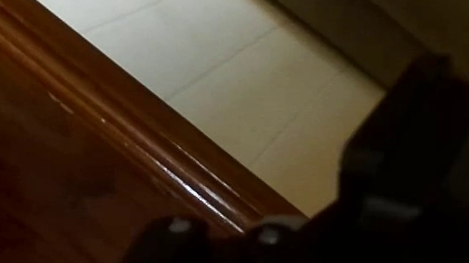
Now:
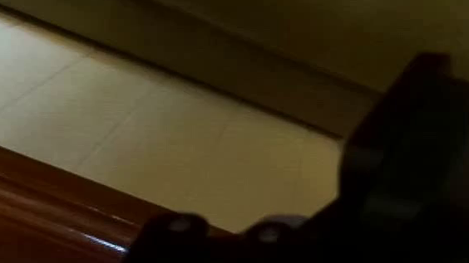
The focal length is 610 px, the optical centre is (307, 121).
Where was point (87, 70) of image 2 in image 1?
[280, 41]
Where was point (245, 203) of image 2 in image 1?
hidden
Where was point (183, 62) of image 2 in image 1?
[368, 56]
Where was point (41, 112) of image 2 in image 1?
[237, 82]
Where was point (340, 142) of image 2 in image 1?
out of view
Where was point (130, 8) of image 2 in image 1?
out of view
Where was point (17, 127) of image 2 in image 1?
[217, 94]
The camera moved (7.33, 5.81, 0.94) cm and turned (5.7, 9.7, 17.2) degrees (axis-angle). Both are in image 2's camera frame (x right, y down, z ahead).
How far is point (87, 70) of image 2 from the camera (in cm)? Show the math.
In image 1: (280, 41)
Lens distortion: small
Corrected for the turn = (280, 41) rotated by (-5.7, -9.7, -17.2) degrees = (163, 128)
Shift in x = 163 − 87 = 76 px
Pixels from centre = 163 − 307 = -144 px
Depth = (focal length × move right − pixels from centre × move ahead) ÷ shift = (610 × 7.33 − (-144) × 0.94) ÷ 76 = (4471.3 − (-135.36)) ÷ 76 = 4606.66 ÷ 76 = 60.6 cm
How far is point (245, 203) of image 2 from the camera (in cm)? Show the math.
In image 1: hidden, so can't triangulate
Depth ≈ 50.7 cm
